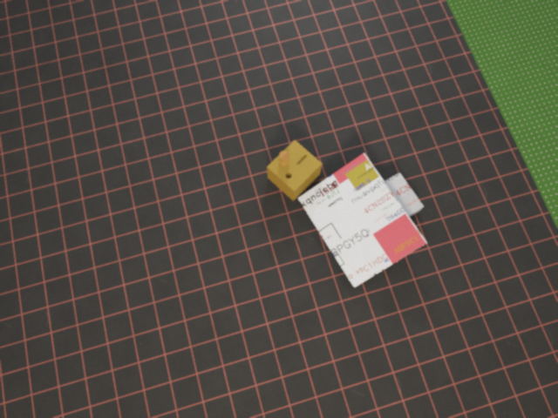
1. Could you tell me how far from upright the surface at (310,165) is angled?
89 degrees
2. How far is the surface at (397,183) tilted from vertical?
90 degrees
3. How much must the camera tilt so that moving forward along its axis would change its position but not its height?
74 degrees
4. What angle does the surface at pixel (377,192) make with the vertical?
70 degrees
